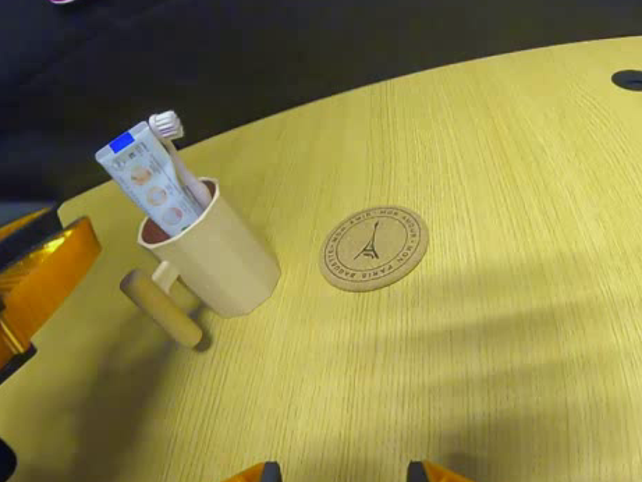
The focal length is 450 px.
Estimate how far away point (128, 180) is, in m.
0.30
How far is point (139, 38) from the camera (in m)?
0.46
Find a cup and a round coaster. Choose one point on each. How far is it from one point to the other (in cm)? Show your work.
Cup: pixel (220, 257), depth ≈ 34.6 cm
Round coaster: pixel (373, 250), depth ≈ 36.1 cm
Difference across the image ≈ 12.3 cm
Depth difference = 36.1 - 34.6 = 1.5 cm
Total distance = sqrt(difference across the image^2 + depth difference^2) = sqrt(12.3^2 + 1.5^2) = 12.4 cm
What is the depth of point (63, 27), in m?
0.41
